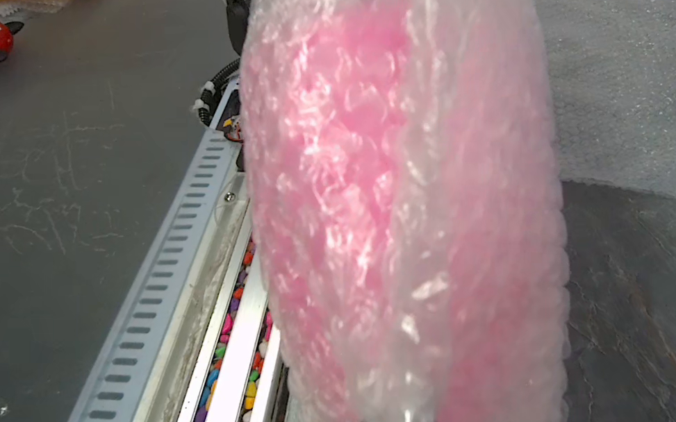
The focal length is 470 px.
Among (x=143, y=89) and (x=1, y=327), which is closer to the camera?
(x=1, y=327)

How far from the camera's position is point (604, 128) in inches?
16.42

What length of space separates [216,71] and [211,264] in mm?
249

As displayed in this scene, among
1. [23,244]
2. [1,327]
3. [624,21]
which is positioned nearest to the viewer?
[1,327]

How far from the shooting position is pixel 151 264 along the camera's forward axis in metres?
0.409

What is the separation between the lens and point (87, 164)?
0.491m

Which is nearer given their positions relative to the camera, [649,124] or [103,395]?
[103,395]

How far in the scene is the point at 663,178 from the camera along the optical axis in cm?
37.3

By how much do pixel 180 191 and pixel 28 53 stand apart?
0.354 metres

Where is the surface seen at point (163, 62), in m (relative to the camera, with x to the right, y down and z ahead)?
(-0.206, -0.169, 0.577)

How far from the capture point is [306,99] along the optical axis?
3.99 inches

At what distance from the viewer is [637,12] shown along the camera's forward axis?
0.513 metres

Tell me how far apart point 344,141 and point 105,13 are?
69.5cm

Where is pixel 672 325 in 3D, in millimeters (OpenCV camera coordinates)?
(233, 74, 308)

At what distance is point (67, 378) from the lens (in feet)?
1.191

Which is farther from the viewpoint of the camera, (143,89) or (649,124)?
(143,89)

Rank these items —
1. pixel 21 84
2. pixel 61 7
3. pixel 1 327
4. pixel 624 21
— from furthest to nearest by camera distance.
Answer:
pixel 61 7, pixel 21 84, pixel 624 21, pixel 1 327

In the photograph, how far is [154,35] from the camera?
24.32 inches

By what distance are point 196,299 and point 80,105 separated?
29.7cm

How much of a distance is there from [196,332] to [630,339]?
0.308m

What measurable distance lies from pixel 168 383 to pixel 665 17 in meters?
0.619

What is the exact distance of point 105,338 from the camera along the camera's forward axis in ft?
1.235

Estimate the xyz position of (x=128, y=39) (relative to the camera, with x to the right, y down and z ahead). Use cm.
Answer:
(-26.5, -20.8, 61.9)
